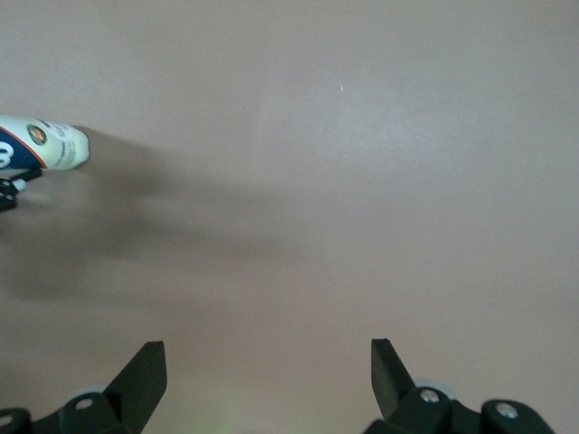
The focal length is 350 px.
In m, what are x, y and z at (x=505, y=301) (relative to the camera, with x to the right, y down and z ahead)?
(0.361, 0.141, 0.587)

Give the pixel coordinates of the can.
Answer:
[45, 144]

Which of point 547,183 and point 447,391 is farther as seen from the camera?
point 447,391

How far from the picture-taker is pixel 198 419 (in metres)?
0.652

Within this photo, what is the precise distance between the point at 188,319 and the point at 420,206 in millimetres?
440

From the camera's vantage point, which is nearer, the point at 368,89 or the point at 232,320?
the point at 368,89

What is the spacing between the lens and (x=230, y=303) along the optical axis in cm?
60.7

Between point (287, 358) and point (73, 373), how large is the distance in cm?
39.9

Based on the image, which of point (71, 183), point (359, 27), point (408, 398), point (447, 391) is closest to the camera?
point (408, 398)

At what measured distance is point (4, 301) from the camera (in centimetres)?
62.2

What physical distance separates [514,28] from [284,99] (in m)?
0.354

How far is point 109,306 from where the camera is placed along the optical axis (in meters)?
0.617

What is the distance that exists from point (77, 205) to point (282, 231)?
1.145ft

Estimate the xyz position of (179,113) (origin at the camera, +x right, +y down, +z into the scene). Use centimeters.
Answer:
(-17.7, -16.6, 55.2)

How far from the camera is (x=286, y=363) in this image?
624 mm

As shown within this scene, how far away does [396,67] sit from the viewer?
1.732ft

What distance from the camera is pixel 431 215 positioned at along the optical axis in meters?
0.567

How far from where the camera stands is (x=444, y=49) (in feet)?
1.709
